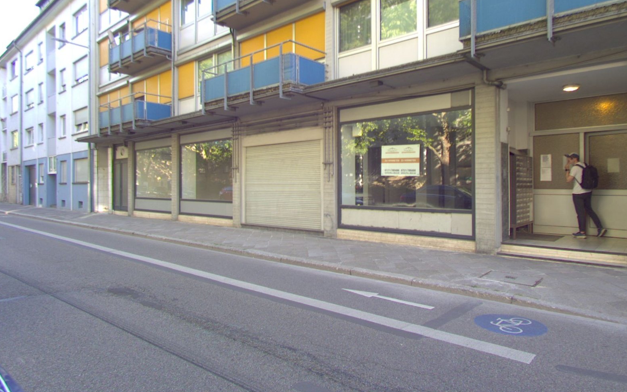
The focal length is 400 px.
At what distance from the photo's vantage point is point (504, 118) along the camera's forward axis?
26.2 feet

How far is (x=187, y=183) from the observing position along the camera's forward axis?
52.7ft

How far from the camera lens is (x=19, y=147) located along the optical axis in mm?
32284

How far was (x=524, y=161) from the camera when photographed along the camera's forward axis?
8.69 meters

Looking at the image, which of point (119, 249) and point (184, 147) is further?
point (184, 147)

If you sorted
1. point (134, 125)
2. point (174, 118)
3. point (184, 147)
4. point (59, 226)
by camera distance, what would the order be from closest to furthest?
point (174, 118)
point (134, 125)
point (184, 147)
point (59, 226)

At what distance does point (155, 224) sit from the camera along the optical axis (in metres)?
15.7

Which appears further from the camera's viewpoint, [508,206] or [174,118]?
[174,118]

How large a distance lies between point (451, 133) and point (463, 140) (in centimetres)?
152

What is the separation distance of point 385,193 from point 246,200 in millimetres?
9529

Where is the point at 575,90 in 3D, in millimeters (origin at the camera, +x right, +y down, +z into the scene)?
(5702, -2235, 8563)

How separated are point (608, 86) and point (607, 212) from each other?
2.63 m

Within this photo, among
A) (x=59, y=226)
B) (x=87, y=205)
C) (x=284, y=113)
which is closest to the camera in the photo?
(x=284, y=113)

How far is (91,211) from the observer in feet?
71.0

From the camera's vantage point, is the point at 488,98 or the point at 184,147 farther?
the point at 184,147

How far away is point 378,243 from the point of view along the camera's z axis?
378 inches

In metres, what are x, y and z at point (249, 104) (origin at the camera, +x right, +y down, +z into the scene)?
(-1.74, -2.43, 10.86)

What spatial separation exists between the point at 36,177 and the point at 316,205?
26716 millimetres

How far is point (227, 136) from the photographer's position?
44.8 feet

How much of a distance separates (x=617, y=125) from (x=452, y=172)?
7877 mm

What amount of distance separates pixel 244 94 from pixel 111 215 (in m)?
12.7

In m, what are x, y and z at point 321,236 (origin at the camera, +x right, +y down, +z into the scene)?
(0.22, 1.04, 10.81)

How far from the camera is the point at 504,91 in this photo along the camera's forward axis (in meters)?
8.01
